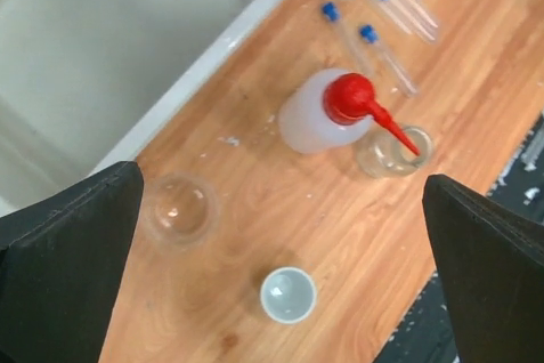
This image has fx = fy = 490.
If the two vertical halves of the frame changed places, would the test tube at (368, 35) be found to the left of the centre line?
Yes.
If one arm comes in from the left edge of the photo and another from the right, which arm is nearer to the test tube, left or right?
Right.
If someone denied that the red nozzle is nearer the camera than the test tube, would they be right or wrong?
Wrong.
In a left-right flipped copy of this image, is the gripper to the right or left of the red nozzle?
Right.
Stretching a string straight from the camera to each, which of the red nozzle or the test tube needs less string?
The red nozzle.
